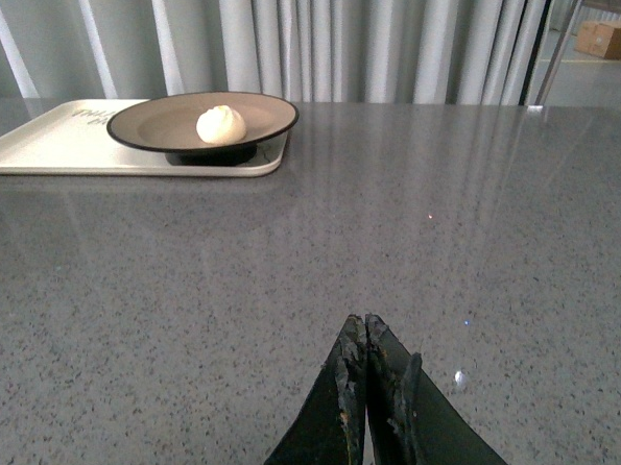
Query: Find the depth of pixel (x=86, y=282). No need to be exact. Say it as you would aloud.
Result: thirteen inches
Query: Estimate the distance from the camera to pixel (x=210, y=19). No need to be exact. Say it as you would aloud.
Result: twenty-eight inches
Query: Is distance camera to pixel (x=538, y=419) smaller than 14 inches? True or false?
Result: true
Query: Depth to pixel (x=392, y=49), please. No need to be exact. Say it as you would aloud.
Result: twenty-seven inches
